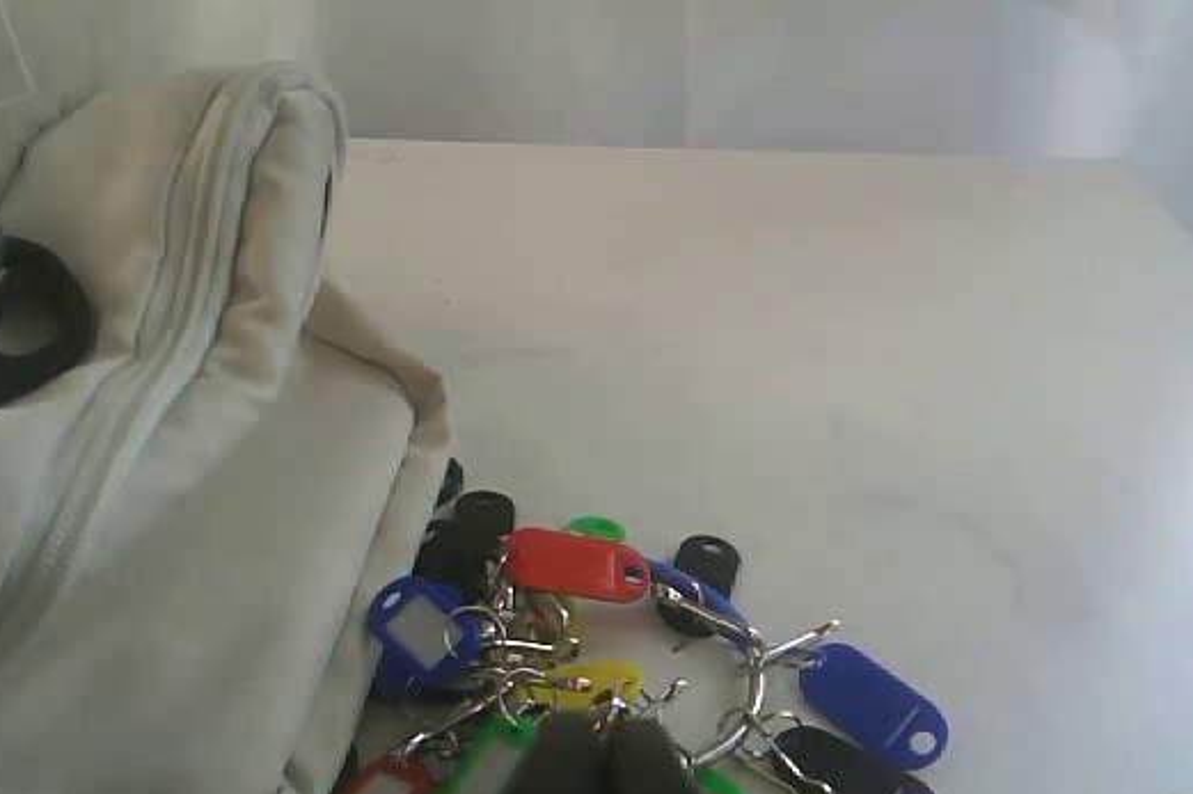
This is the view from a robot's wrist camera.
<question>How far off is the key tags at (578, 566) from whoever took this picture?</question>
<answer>Somewhere near 34.9 centimetres.</answer>
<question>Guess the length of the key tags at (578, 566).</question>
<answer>Approximately 4.6 centimetres.</answer>
